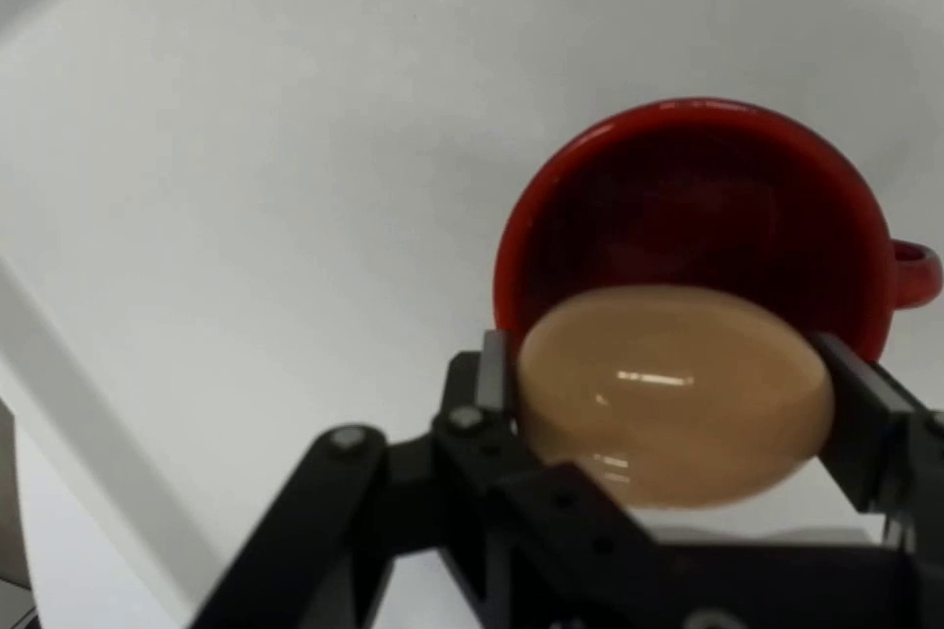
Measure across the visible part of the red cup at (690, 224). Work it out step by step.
Physical span ≈ 8.7 cm
Edges: (510, 215), (888, 234)
Apparent span = √((888 − 510)² + (234 − 215)²) = 378 px
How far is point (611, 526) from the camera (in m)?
0.090
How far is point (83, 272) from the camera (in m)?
0.286
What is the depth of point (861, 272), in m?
0.170
